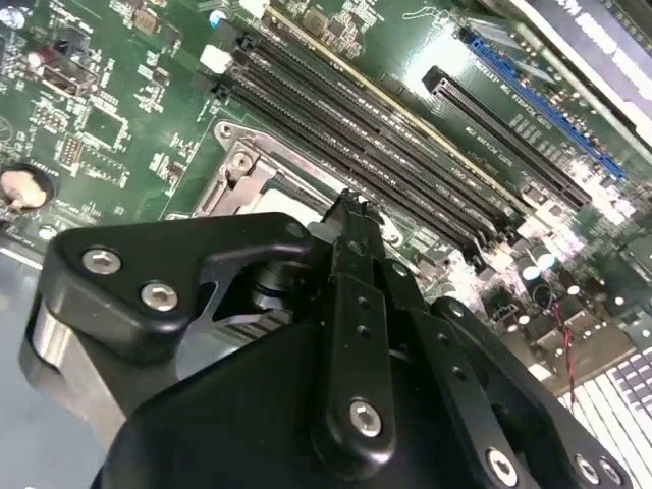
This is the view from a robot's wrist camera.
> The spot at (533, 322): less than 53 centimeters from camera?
Yes
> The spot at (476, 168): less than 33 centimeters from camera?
Yes
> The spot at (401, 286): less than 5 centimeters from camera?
No
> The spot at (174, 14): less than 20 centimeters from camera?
Yes
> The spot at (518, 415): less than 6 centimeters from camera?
No
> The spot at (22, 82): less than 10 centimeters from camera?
No
